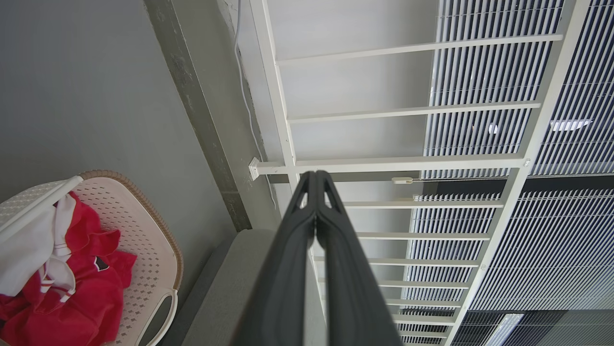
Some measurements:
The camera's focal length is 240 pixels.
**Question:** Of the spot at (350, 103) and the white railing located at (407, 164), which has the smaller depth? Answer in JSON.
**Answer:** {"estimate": "white railing located at (407, 164)"}

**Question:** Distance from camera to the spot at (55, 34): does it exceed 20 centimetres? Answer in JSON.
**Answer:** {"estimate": true}

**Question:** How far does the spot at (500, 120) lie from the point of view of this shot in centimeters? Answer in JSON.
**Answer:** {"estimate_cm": 75.0}

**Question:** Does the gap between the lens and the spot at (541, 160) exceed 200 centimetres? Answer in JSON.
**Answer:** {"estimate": false}

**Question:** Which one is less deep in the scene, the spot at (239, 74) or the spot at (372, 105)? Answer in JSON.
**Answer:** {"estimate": "spot at (239, 74)"}

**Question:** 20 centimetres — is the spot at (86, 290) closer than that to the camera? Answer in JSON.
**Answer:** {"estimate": false}

